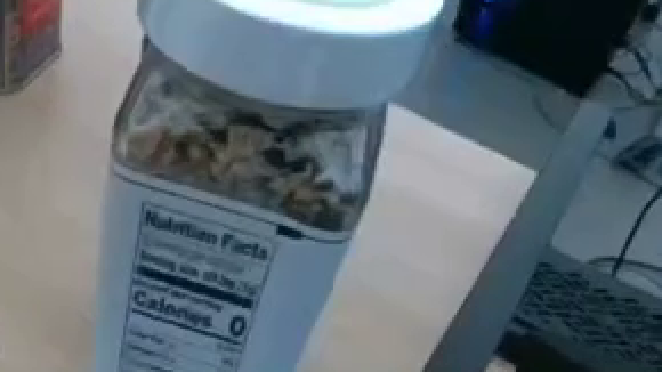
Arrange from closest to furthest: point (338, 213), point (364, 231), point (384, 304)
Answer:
point (338, 213)
point (384, 304)
point (364, 231)

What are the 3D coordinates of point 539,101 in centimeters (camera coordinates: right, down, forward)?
(62.2, -25.4, 245.0)

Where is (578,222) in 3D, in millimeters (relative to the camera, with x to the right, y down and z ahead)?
(591, 94, 1950)

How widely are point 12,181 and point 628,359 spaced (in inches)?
24.10

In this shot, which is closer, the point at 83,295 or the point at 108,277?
the point at 108,277

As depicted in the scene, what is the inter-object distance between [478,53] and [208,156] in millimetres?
2592

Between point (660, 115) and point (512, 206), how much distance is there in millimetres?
2402

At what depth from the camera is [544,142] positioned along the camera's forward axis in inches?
89.05

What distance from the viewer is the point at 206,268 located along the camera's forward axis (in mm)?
128

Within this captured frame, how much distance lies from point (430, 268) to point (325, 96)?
14.1cm

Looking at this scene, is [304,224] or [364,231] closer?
[304,224]

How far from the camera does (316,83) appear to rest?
0.105 metres

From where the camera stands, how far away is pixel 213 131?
0.115 metres

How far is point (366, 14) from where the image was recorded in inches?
4.18

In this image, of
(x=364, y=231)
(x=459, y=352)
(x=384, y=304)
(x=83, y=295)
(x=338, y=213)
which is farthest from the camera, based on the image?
(x=364, y=231)

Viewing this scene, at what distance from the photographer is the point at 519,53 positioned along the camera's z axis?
2.598 m

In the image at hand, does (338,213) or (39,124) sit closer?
(338,213)

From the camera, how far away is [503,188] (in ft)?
0.939

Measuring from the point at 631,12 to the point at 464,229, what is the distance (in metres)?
2.337

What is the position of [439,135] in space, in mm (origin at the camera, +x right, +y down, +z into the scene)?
(40, -19, 303)

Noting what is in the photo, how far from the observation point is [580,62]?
8.267ft

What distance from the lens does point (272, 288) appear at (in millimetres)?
128

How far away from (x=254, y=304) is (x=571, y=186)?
133 mm
